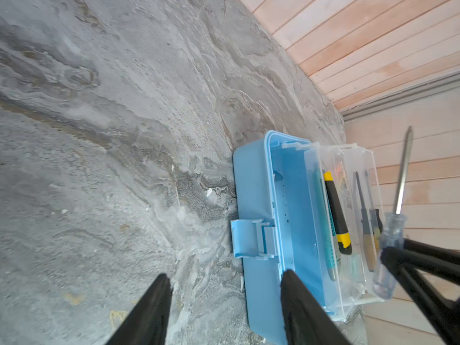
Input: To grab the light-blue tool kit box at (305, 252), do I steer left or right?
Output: right
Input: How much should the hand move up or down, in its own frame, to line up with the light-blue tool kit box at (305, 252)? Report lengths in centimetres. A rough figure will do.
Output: down by 20
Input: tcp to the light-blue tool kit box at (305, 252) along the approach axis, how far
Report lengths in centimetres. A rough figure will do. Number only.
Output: 19
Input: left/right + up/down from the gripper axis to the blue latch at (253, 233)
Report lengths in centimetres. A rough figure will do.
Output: right by 4; down by 12
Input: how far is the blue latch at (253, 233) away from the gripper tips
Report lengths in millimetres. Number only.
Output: 194
